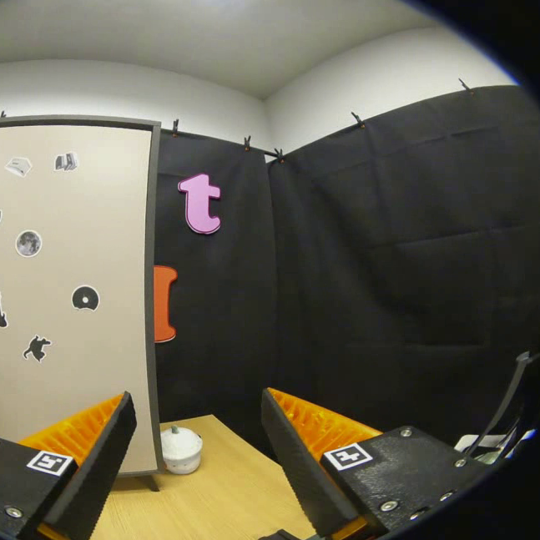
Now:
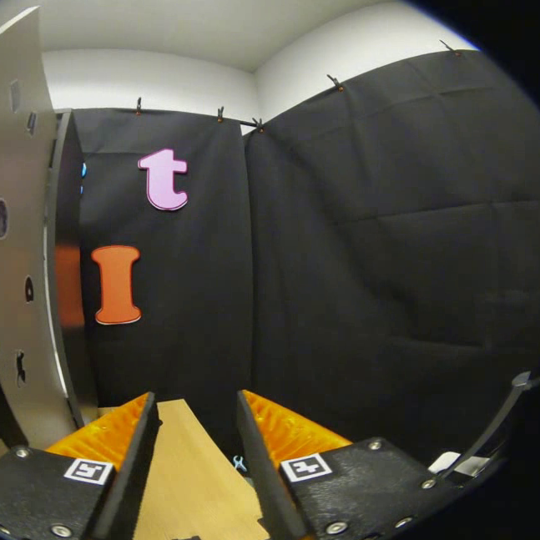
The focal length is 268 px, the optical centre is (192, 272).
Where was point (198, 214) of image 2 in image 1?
[229, 239]
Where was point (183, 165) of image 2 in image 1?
[217, 191]
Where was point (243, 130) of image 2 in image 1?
[266, 160]
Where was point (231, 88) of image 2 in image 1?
[246, 115]
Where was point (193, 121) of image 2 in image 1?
[223, 148]
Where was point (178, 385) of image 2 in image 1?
[209, 399]
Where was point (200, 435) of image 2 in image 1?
[240, 444]
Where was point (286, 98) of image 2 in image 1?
[301, 129]
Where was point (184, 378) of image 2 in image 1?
[215, 392]
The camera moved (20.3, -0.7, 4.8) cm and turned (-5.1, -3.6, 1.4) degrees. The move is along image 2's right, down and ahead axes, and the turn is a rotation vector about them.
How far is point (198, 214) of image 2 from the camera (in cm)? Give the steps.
In image 1: (229, 239)
Lens distortion: too large to triangulate
Depth ≈ 108.1 cm
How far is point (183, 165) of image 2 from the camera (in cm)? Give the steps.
In image 1: (217, 191)
Lens distortion: too large to triangulate
Depth ≈ 106.0 cm
